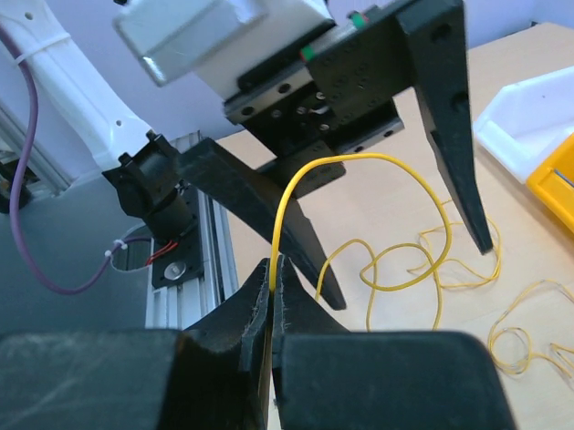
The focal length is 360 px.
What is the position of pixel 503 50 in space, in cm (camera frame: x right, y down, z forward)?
(40.7, -31.0, 67.1)

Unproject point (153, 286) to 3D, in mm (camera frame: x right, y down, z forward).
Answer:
(-172, 92, 464)

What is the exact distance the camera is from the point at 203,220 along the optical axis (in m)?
0.53

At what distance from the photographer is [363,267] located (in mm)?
403

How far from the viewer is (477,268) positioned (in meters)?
0.37

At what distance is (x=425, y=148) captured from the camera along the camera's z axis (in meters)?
0.52

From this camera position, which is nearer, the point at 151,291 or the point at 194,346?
the point at 194,346

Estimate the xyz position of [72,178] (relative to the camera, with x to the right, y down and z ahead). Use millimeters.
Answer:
(-436, -75, 729)

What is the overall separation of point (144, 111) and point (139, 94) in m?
0.04

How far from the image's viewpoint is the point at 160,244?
0.51 metres

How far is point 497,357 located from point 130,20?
0.35 meters

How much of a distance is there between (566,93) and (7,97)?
2.783 feet

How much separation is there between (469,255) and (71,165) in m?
0.73

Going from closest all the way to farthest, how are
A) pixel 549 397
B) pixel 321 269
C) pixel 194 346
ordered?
pixel 194 346, pixel 321 269, pixel 549 397

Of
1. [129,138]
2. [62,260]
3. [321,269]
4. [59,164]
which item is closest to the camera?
[321,269]

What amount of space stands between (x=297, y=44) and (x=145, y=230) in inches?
18.66

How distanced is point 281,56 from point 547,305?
1.084 feet

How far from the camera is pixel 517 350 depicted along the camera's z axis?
30.3cm

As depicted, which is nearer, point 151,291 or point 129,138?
point 129,138

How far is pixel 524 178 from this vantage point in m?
0.39

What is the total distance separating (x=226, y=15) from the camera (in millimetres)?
110

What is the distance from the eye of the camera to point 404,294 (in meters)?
0.37

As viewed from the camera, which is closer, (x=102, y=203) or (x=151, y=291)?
(x=151, y=291)
